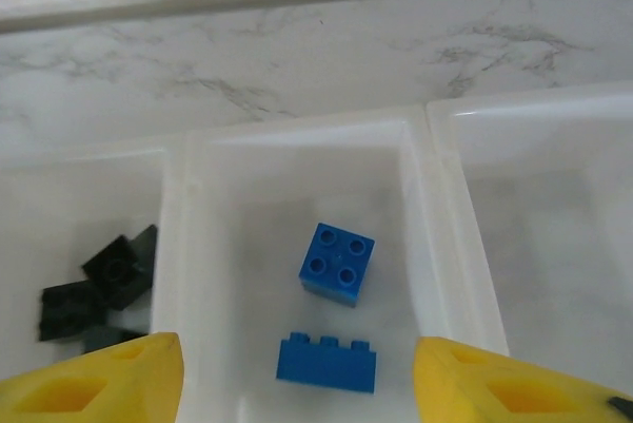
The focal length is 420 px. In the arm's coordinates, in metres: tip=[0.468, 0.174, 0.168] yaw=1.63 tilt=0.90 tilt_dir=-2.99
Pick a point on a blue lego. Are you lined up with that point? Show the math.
Blue lego: at (322, 364)
Going straight down, the gripper lands at: (329, 381)
Gap right in the image ≈ -0.003 m
Gap up in the image ≈ 0.008 m
Image right, in the arm's axes = (cos(yaw), sin(yaw)) = (cos(1.63), sin(1.63)) = (-0.059, 0.998)
Image up, in the arm's axes = (-sin(yaw), cos(yaw)) = (-0.998, -0.059)
Move = gap right × image right + gap up × image up = -0.003 × (-0.059, 0.998) + 0.008 × (-0.998, -0.059) = (-0.008, -0.003) m
Goal = tip + move = (0.468, 0.174) + (-0.008, -0.003) = (0.460, 0.171) m
Distance to move = √((-0.008)² + (-0.003)²) = 0.009 m
Lined up (within 0.02 m)? 0.009 < 0.02, so yes
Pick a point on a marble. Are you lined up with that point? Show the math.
Marble: at (107, 81)
Going straight down, the gripper lands at: (329, 381)
Gap right in the image ≈ -0.177 m
Gap up in the image ≈ 0.229 m
Image right, in the arm's axes = (cos(yaw), sin(yaw)) = (cos(1.63), sin(1.63)) = (-0.059, 0.998)
Image up, in the arm's axes = (-sin(yaw), cos(yaw)) = (-0.998, -0.059)
Move = gap right × image right + gap up × image up = -0.177 × (-0.059, 0.998) + 0.229 × (-0.998, -0.059) = (-0.218, -0.190) m
Goal = tip + move = (0.468, 0.174) + (-0.218, -0.190) = (0.250, -0.016) m
Distance to move = √((-0.218)² + (-0.190)²) = 0.289 m
Lined up (within 0.02 m)? 0.289 ≥ 0.02, so no
